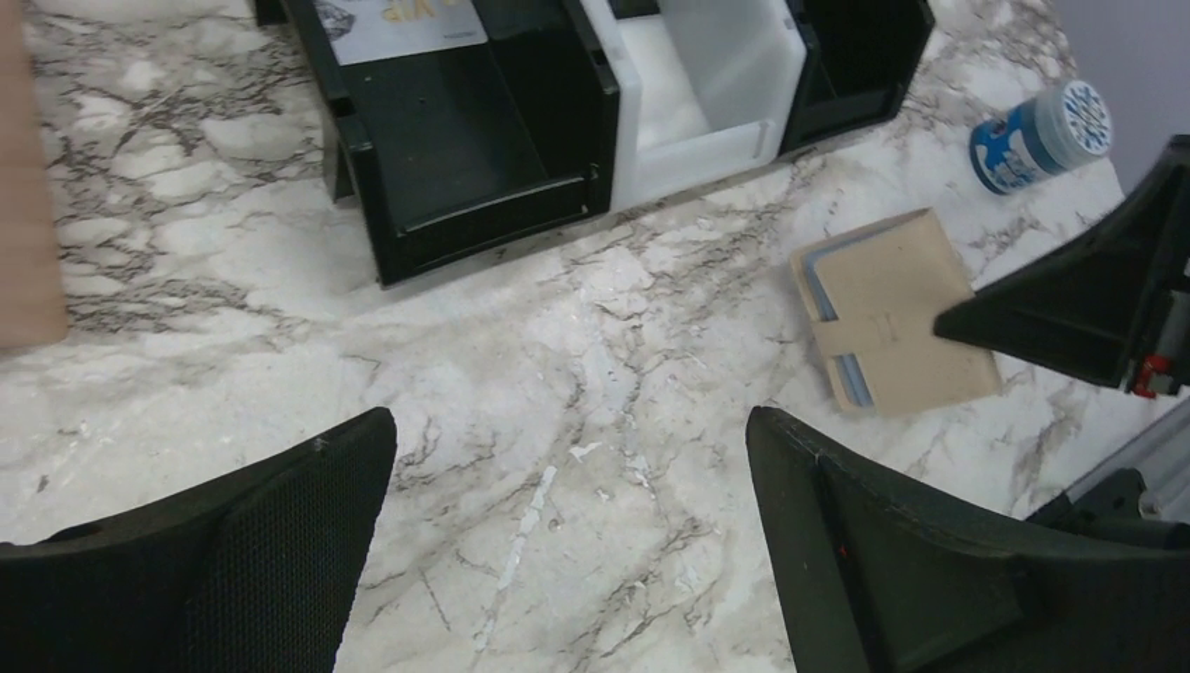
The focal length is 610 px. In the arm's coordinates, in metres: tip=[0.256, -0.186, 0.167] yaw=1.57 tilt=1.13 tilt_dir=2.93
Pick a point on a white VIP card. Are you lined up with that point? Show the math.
White VIP card: at (378, 28)
Spot straight below the gripper: (448, 444)
Error right in the image: about -0.046 m
Error up in the image: about 0.208 m
Image right, in the arm's axes = (cos(yaw), sin(yaw)) = (cos(1.57), sin(1.57)) = (0.001, 1.000)
Image up, in the arm's axes = (-sin(yaw), cos(yaw)) = (-1.000, 0.001)
Move = error right * image right + error up * image up = -0.046 * (0.001, 1.000) + 0.208 * (-1.000, 0.001) = (-0.208, -0.046) m
Target = tip + move = (0.256, -0.186) + (-0.208, -0.046) = (0.048, -0.232) m
Distance to move = sqrt((-0.208)^2 + (-0.046)^2) = 0.213 m
Lined up (within 0.02 m)? 0.213 >= 0.02, so no
